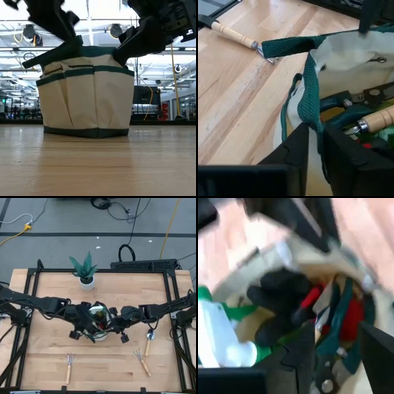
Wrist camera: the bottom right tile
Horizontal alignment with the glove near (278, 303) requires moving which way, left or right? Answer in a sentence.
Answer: The glove near (278, 303) lies to the gripper's left.
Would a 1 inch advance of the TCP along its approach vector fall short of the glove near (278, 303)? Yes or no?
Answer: yes
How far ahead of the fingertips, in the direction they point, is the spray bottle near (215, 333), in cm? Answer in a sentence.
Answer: Measured along the approach axis, the fingertips are short of the spray bottle near (215, 333) by 1.4 centimetres.
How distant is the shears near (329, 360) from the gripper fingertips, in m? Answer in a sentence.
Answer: From the end effector fingertips to the shears near (329, 360) it is 0.086 metres.
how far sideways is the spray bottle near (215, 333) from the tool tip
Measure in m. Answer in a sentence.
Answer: The lateral offset of the spray bottle near (215, 333) from the gripper fingertips is 0.085 metres left.
